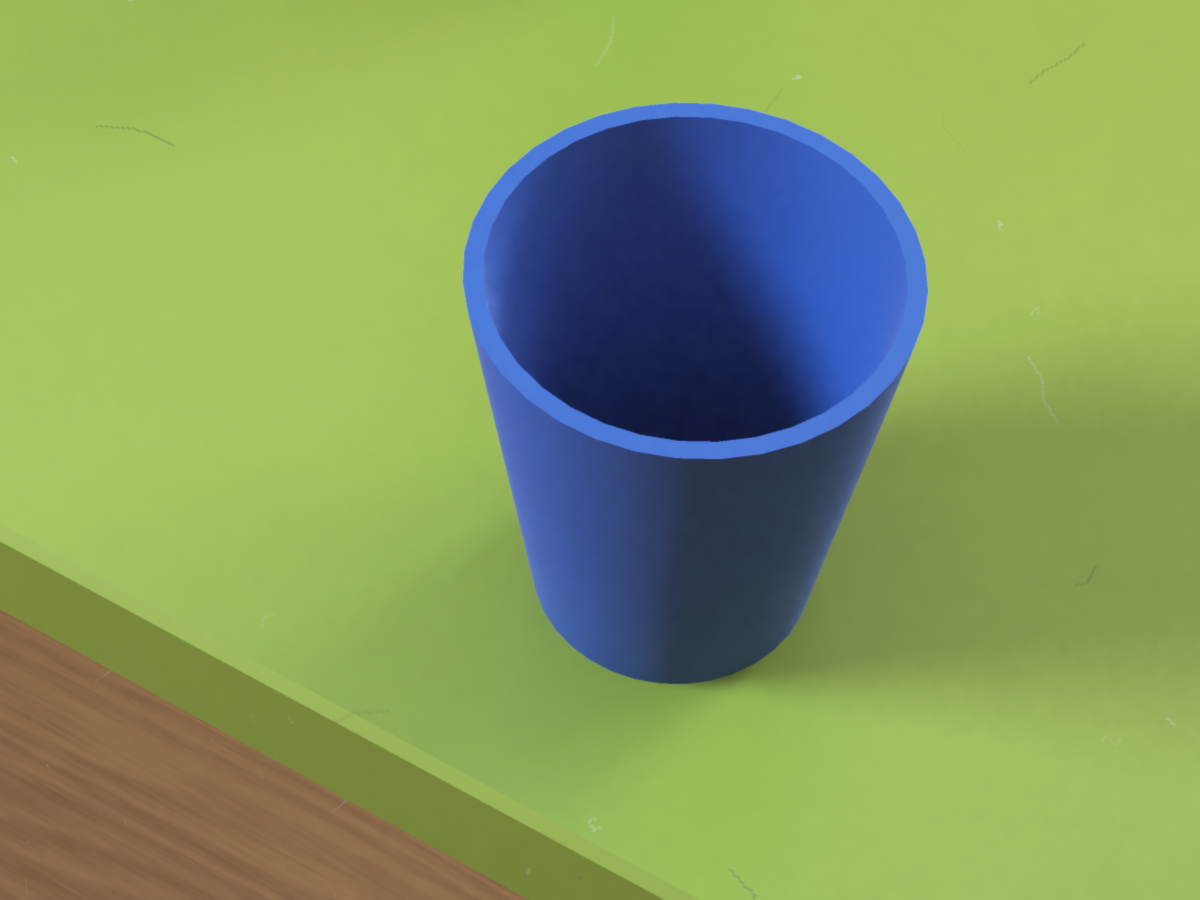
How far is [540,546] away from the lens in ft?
1.351

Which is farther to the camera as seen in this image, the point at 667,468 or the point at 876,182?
the point at 876,182

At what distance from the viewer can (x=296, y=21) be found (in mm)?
522

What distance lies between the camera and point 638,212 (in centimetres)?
41.4

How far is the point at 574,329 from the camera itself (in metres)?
0.425

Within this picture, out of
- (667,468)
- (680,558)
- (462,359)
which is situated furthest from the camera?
(462,359)

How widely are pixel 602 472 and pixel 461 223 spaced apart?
0.426ft

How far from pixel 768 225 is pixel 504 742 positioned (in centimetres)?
9.5

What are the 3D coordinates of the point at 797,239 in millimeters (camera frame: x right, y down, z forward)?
(31, -34, 412)

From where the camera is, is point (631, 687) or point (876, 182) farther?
point (631, 687)

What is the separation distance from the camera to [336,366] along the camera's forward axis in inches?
18.49

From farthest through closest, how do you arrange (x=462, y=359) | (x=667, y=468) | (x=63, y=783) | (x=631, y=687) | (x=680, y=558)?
(x=63, y=783) → (x=462, y=359) → (x=631, y=687) → (x=680, y=558) → (x=667, y=468)

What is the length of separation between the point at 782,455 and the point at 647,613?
53 mm

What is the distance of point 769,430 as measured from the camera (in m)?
0.442

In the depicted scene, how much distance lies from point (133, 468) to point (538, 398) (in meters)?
0.114

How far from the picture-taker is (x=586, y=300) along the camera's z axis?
422 millimetres

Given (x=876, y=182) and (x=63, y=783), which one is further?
(x=63, y=783)

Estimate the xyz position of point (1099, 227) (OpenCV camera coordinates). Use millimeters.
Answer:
(95, -42, 494)

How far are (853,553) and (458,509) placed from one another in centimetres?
6.9

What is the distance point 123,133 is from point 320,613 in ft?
0.390

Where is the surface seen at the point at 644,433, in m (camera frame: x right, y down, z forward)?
(0.008, -0.003, 0.451)

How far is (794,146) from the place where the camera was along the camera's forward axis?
1.313ft

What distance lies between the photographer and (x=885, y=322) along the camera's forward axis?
394 millimetres
